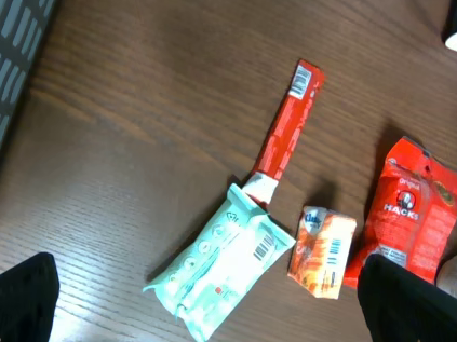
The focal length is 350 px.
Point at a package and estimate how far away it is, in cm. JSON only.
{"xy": [415, 204], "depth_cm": 33.2}
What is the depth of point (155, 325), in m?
0.34
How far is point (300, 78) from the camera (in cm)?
35.3
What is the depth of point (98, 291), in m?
0.33
